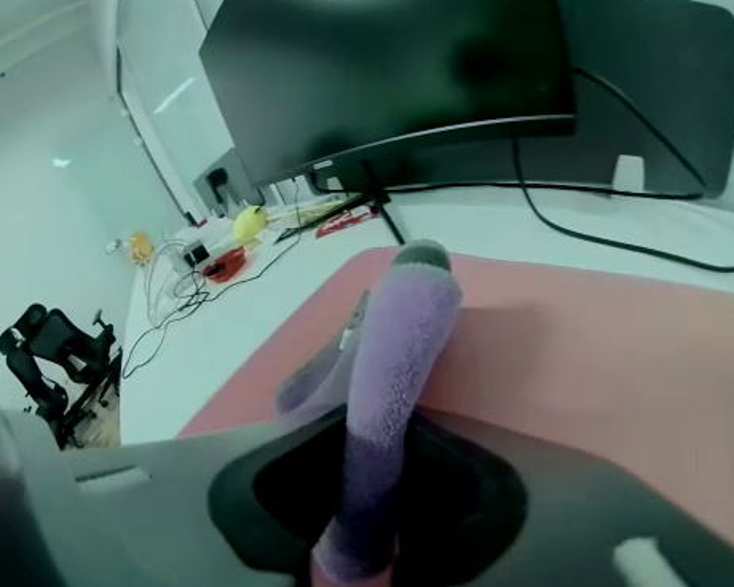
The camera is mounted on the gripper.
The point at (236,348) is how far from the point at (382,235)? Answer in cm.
In the real scene, the point at (382,235) and the point at (236,348) are separated by 24.3 centimetres, point to point.
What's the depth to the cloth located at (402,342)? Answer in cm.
The cloth located at (402,342) is at a depth of 8.3 centimetres.
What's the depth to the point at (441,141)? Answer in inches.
The distance between the lens and the point at (441,141) is 8.4 inches.
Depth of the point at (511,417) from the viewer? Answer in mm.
In this image, the depth of the point at (511,417) is roughly 116 millimetres.
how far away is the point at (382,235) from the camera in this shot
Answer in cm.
Seen from the camera, the point at (382,235) lies at a depth of 34.4 centimetres.
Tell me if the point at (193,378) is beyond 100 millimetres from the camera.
yes
